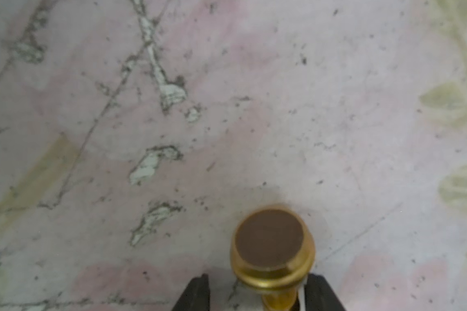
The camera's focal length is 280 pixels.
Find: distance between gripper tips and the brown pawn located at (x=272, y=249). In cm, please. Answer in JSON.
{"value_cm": 2.5}
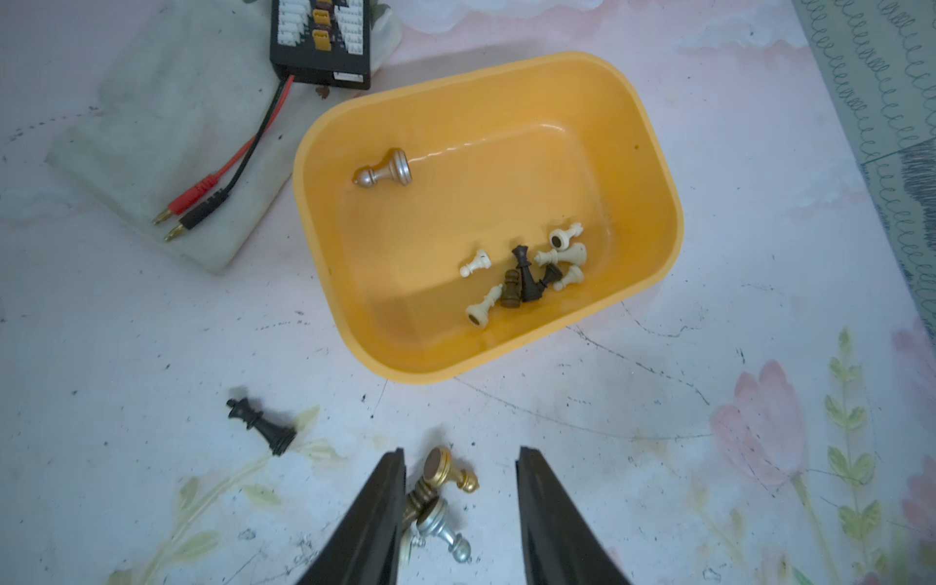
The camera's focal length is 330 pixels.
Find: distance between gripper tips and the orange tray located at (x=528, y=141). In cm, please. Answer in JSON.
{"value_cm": 25.8}
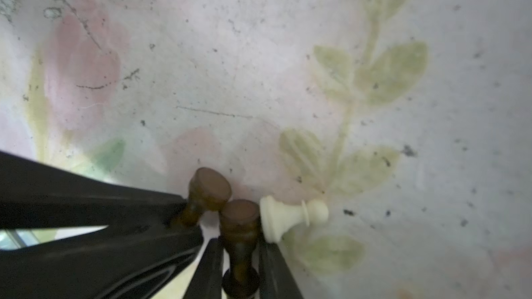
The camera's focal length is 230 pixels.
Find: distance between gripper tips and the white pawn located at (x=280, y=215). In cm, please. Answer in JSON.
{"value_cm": 2.5}
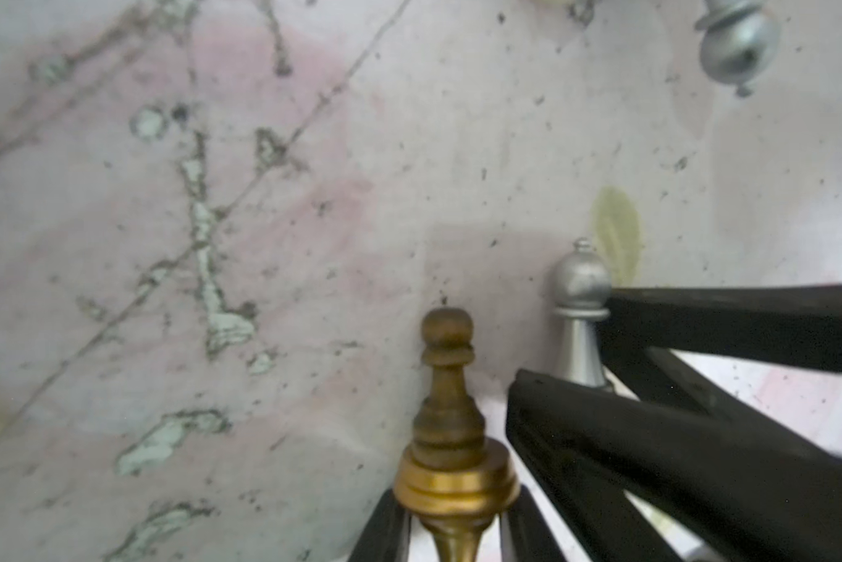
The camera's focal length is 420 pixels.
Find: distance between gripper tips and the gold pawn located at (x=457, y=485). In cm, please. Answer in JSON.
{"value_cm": 2.2}
